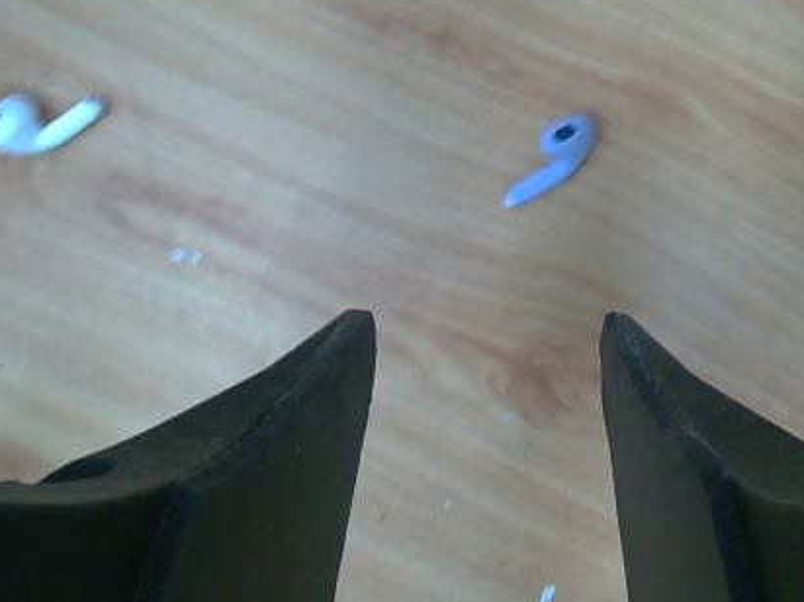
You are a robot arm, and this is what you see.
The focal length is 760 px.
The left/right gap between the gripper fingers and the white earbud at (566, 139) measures 2.0 cm to the right.
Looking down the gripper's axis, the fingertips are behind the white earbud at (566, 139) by 7.8 cm.
